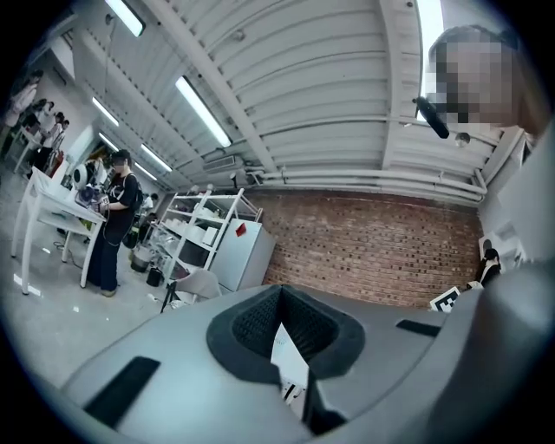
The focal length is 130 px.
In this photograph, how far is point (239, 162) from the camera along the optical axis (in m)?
2.475

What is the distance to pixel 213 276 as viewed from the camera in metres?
1.285

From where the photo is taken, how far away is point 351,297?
1325 mm

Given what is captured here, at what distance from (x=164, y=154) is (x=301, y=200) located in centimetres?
441.5

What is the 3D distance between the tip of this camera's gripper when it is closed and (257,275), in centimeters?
170.2

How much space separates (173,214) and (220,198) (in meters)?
2.074

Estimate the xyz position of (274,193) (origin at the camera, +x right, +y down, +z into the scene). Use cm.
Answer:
(-8.9, -52.7, 260.0)

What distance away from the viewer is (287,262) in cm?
184.7

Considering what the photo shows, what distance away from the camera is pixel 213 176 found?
2981mm

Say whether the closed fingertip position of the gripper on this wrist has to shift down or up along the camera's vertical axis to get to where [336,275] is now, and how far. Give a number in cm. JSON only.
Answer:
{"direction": "down", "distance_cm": 65.2}

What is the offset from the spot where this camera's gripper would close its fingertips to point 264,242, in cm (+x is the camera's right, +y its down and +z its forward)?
(-20.1, 23.9, 157.3)

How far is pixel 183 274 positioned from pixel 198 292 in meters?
1.233

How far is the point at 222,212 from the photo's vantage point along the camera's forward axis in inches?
100.01

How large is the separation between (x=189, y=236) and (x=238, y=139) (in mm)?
1930

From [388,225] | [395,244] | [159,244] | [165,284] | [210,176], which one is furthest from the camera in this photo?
[210,176]

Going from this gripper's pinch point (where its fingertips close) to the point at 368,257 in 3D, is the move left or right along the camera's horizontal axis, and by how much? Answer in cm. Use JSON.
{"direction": "right", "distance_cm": 113.3}

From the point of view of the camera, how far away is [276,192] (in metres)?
2.592

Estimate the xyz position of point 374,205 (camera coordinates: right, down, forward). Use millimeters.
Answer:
(1442, -226, 1729)

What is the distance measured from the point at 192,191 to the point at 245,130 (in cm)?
212.7

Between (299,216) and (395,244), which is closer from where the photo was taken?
(395,244)

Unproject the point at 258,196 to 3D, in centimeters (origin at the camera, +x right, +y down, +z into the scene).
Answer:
(-42.5, -50.1, 273.9)

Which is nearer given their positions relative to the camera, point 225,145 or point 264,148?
point 225,145

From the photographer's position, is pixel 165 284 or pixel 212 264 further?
pixel 165 284

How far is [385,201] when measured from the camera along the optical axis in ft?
5.496

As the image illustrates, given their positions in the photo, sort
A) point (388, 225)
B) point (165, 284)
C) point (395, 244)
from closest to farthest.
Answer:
point (395, 244) → point (388, 225) → point (165, 284)

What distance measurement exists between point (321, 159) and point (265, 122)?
42.85 inches

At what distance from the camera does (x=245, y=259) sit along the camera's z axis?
1414 millimetres
